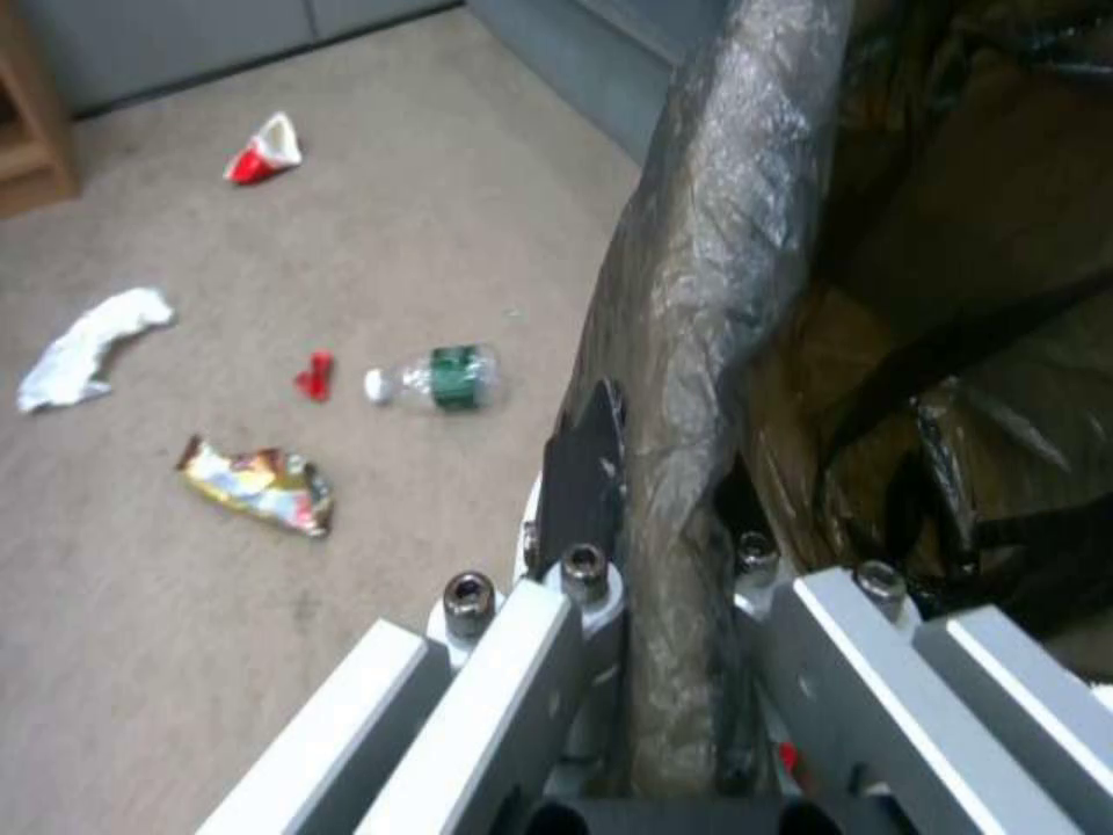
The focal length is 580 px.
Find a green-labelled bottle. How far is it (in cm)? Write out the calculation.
Pixel: (445, 378)
Edges: (364, 389), (501, 374)
Apparent size = sqrt((501 - 364)^2 + (389 - 374)^2) = 138 px
Actual size ≈ 17.7 cm
Depth = focal length * actual size / apparent size = 580 * 17.7 / 138 = 74.4 cm
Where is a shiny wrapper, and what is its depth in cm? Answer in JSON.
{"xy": [257, 483], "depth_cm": 65.4}
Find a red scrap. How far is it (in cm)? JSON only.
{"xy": [314, 375], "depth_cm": 76.0}
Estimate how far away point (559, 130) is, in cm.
111.5
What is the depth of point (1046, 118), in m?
0.185
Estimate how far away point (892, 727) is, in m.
0.073
